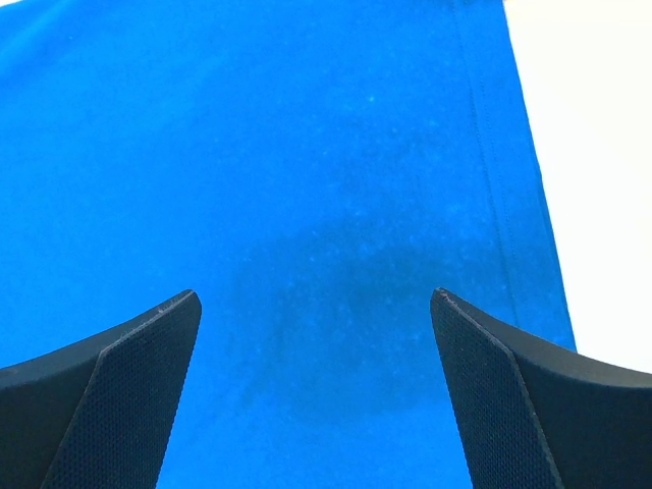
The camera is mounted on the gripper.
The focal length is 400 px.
Input: Give me the depth of the spot at x=43, y=95.
Output: About 28.1 cm
Input: Which is closest to the camera between the spot at x=13, y=138 and the spot at x=227, y=78?
Output: The spot at x=227, y=78
Input: whats closer to the camera the spot at x=474, y=267 or the spot at x=65, y=418
Output: The spot at x=65, y=418
Input: Taking depth into account, what's the distance between the spot at x=227, y=78 and the spot at x=334, y=361?
Output: About 18.9 cm
